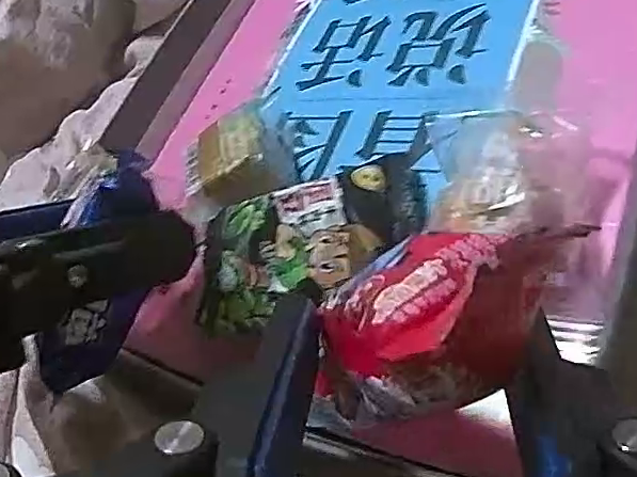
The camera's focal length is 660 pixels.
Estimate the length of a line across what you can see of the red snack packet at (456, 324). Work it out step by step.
True size ≈ 2.7 cm
Opposite edges: (443, 232), (467, 403)
Apparent size = √((467 − 443)² + (403 − 232)²) = 173 px
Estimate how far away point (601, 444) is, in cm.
7.6
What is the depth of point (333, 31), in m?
0.282
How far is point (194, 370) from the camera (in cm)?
19.4
